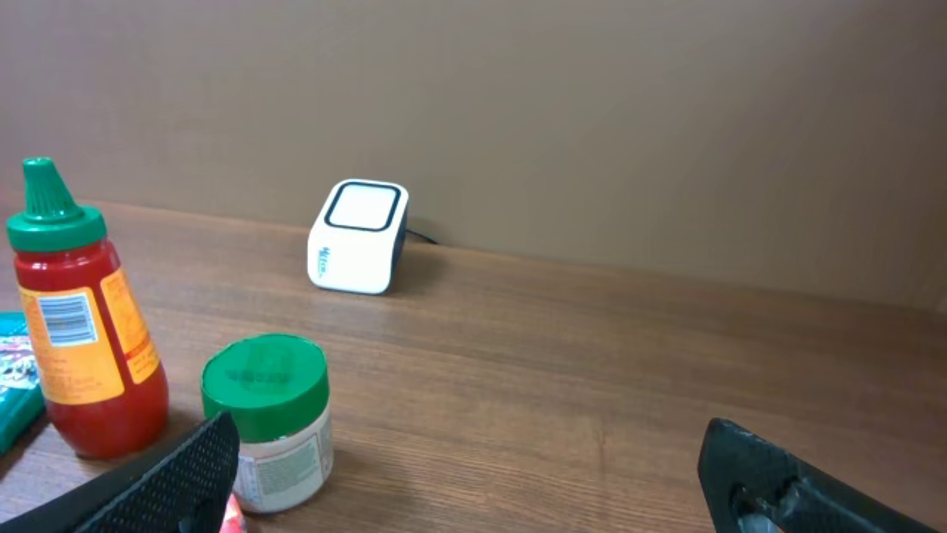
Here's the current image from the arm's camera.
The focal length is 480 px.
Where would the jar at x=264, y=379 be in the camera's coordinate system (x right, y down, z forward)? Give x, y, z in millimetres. [-109, 61, 254]
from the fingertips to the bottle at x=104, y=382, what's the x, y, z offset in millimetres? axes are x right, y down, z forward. [-209, 33, 178]
